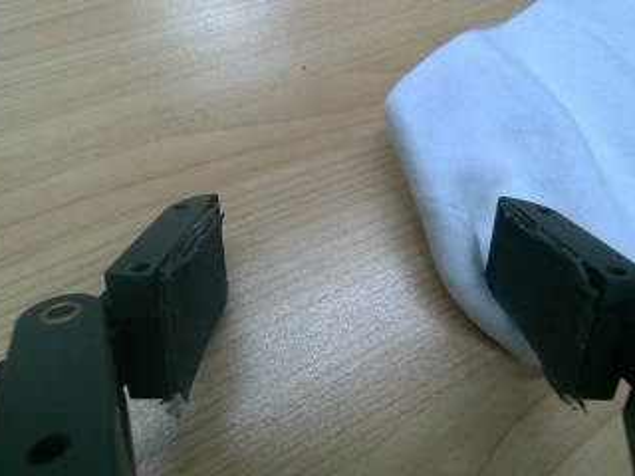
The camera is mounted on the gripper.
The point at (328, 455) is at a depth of 8.9 cm.
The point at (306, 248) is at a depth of 11.0 cm.
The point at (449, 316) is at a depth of 10.3 cm.
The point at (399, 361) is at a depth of 9.8 cm.
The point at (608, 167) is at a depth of 11.0 cm.
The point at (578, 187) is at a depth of 10.3 cm.
